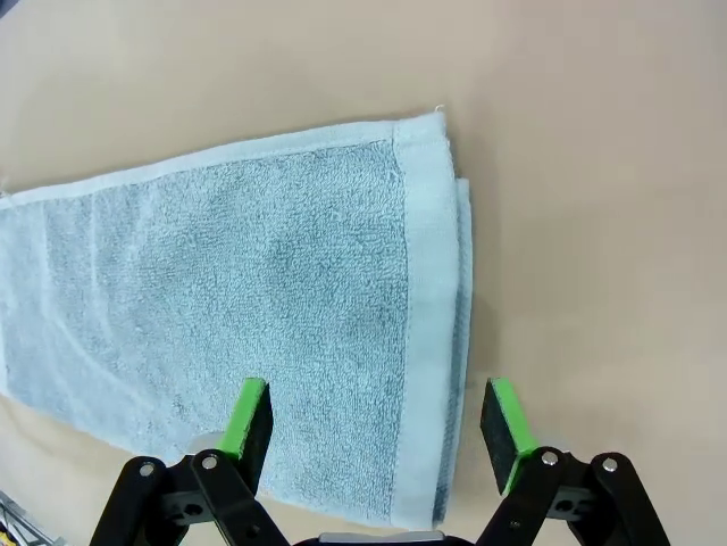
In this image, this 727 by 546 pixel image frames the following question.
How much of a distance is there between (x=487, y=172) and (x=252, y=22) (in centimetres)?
11.1

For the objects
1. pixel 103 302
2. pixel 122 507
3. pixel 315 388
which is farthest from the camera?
pixel 103 302

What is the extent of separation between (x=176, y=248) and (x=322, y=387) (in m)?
0.091

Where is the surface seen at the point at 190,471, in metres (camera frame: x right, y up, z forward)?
(-0.045, -0.049, 0.091)

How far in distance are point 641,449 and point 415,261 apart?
0.457 feet

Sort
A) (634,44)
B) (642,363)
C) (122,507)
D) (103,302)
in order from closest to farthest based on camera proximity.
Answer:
(122,507) < (634,44) < (642,363) < (103,302)

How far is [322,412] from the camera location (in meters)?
0.178

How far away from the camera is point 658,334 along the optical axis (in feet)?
0.439

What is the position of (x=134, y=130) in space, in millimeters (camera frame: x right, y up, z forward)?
(-110, 71, 165)

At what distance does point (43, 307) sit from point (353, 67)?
0.818 feet

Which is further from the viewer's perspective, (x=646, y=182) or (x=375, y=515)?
(x=375, y=515)

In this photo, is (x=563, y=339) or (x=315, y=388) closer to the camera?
(x=563, y=339)

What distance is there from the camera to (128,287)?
0.620 feet

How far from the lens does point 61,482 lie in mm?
302

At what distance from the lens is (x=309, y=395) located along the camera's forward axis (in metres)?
0.177

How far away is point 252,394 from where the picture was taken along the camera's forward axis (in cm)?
12.2

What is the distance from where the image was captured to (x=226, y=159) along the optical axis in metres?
0.157

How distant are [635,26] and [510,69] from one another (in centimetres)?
5.5

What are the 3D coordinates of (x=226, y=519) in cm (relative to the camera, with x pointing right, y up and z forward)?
(-3.0, -5.1, 7.4)

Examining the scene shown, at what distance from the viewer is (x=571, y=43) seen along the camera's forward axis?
0.115 metres

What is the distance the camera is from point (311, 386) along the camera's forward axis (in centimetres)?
17.6

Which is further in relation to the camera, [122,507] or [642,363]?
[642,363]

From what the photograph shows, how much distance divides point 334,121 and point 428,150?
3.8cm
